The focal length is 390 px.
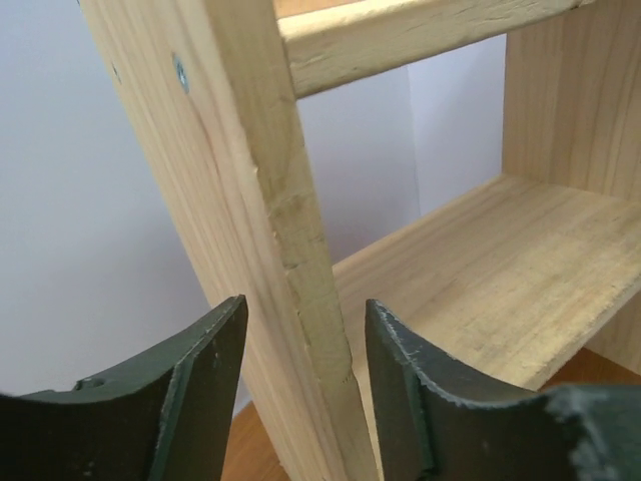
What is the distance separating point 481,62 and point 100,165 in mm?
510

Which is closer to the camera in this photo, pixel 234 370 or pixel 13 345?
pixel 234 370

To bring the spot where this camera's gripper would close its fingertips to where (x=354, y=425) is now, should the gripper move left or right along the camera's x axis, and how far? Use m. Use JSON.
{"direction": "right", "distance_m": 0.019}

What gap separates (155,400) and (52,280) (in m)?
0.33

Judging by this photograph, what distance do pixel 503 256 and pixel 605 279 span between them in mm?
75

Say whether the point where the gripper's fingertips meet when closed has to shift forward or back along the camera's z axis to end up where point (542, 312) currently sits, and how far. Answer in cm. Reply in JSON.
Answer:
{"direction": "forward", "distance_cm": 13.0}

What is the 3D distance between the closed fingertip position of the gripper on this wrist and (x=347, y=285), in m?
0.20

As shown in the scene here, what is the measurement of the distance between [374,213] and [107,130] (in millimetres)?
430

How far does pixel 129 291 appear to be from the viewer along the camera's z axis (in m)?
0.38

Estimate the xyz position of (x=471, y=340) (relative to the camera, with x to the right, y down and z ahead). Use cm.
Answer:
(10.0, 6.7, 26.9)

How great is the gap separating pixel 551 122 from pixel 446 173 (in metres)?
0.32

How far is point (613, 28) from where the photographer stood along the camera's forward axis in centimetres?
30.6

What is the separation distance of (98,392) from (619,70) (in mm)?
411

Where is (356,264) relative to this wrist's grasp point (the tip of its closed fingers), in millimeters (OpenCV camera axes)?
(35, -5, 219)

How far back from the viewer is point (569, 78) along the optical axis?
341mm

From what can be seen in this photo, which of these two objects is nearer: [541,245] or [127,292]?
[541,245]

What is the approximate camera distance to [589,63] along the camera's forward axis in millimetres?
327

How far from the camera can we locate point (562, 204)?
38.7cm

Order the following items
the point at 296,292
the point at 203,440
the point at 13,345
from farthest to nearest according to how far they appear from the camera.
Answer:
1. the point at 13,345
2. the point at 296,292
3. the point at 203,440

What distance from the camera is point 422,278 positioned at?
1.090 feet

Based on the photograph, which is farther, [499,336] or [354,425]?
[499,336]

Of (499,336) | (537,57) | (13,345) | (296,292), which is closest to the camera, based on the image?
(296,292)

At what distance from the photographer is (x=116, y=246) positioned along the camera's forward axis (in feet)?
1.20

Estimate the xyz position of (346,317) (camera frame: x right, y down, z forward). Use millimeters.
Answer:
(15, 58, 311)

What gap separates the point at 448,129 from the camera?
63.9 centimetres

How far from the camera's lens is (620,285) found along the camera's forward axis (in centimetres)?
28.6

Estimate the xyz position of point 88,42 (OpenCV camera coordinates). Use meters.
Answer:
(-0.193, -0.163, 0.312)
